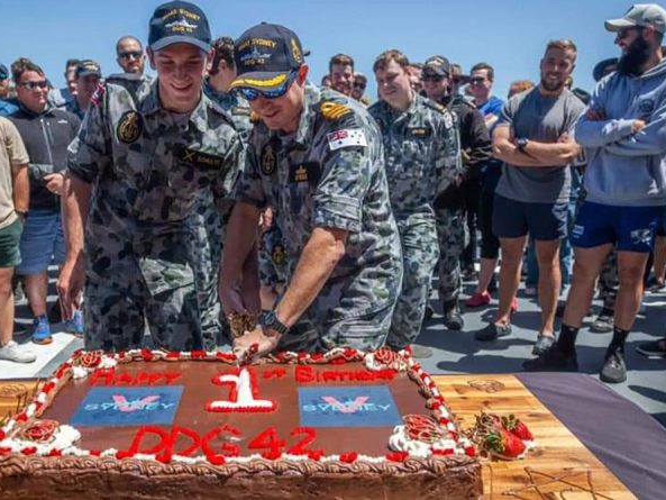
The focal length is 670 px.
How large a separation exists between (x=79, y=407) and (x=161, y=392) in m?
0.21

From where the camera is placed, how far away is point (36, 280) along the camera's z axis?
506 centimetres

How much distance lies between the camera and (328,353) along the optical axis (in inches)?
82.0

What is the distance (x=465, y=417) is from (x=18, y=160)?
12.0 feet

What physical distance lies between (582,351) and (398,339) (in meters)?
1.77

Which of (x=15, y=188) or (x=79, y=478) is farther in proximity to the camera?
(x=15, y=188)

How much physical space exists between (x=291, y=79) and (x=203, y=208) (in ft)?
6.66

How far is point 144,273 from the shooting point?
257cm

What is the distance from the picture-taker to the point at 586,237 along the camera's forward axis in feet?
13.6

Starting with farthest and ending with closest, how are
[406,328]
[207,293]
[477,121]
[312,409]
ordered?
[477,121]
[406,328]
[207,293]
[312,409]

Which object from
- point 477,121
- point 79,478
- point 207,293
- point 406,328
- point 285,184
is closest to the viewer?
point 79,478

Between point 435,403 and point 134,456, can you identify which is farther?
point 435,403

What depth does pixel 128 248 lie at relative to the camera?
259cm

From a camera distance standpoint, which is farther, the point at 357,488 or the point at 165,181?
the point at 165,181

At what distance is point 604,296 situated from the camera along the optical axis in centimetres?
567

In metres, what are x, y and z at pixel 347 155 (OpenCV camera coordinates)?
(0.05, -0.30, 2.15)

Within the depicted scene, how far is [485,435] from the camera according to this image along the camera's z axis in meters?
1.76

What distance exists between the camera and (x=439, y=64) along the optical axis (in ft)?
19.5

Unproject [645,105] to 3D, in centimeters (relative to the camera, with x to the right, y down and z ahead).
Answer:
(177, -82, 392)

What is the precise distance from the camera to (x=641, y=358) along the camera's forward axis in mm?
4657

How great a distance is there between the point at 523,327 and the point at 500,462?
392 cm

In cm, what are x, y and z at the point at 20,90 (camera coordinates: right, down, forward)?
(-245, -125, 509)

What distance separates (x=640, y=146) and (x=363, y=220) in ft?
7.31
